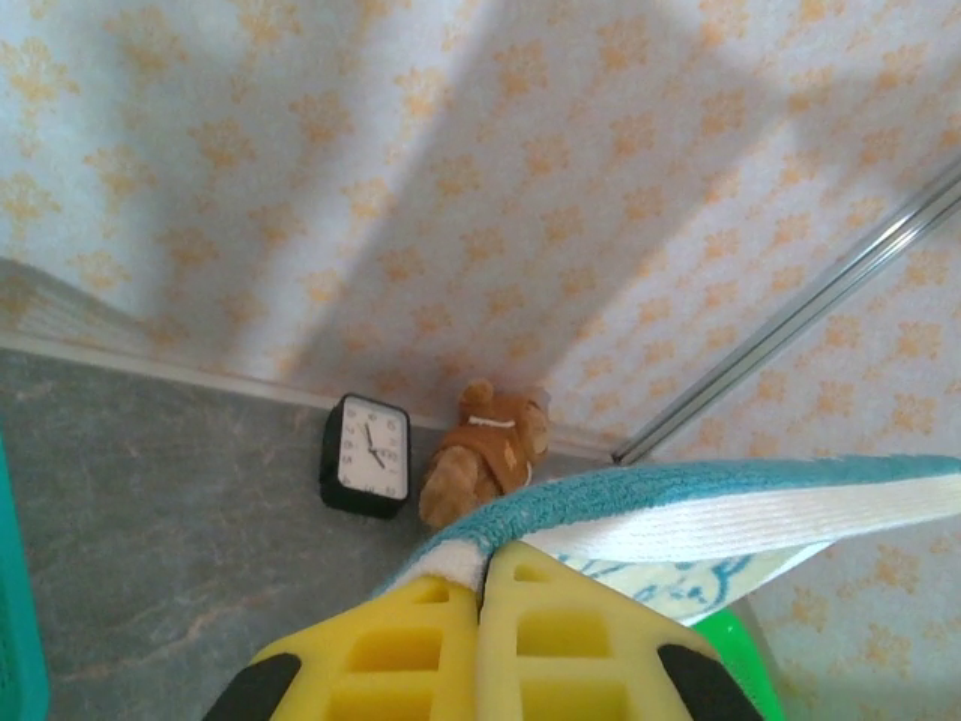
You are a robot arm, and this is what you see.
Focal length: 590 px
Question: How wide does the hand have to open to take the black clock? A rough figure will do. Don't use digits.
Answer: Eleven centimetres.

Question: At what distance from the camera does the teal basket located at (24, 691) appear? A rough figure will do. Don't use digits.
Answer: Thirty-six centimetres.

